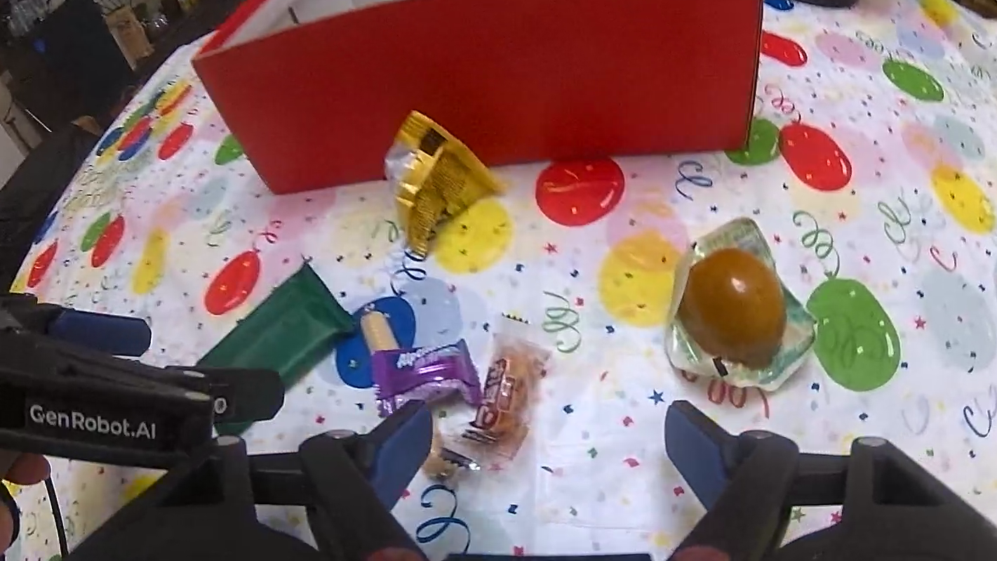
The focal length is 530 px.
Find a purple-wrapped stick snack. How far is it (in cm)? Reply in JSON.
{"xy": [438, 372], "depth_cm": 19.4}
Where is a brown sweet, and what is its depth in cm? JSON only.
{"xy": [730, 308], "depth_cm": 17.6}
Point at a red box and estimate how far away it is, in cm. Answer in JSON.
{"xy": [419, 8], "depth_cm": 18.7}
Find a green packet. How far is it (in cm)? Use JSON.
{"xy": [294, 328], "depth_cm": 22.0}
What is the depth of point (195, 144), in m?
0.359
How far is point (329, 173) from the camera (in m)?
0.277
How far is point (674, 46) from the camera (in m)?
0.204
